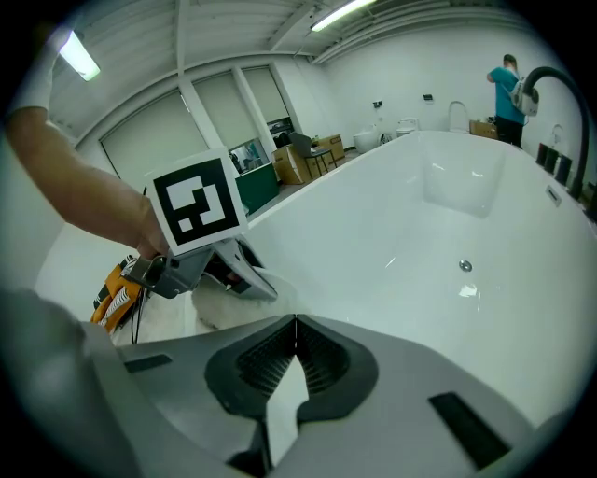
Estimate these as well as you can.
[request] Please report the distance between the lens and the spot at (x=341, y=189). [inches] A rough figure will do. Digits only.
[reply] 13
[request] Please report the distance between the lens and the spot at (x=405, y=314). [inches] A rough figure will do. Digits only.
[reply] 15
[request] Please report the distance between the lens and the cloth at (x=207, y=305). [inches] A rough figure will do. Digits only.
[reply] 6
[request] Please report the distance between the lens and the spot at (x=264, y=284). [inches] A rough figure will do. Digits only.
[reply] 7
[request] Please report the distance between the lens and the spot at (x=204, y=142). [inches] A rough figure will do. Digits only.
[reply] 66
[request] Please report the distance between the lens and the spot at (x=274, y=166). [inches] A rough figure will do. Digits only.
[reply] 87
